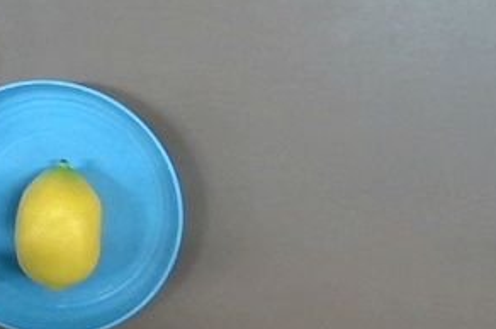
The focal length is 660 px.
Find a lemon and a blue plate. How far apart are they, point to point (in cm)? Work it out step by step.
Lemon: at (58, 217), depth ≈ 44.8 cm
Blue plate: at (21, 128), depth ≈ 49.1 cm
Difference across the image ≈ 7.6 cm
Depth difference = 49.1 - 44.8 = 4.3 cm
Total distance = sqrt(difference across the image^2 + depth difference^2) = sqrt(7.6^2 + 4.3^2) = 8.7 cm
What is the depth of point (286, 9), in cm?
48.1
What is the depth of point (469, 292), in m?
0.523
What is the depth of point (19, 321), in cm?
51.1
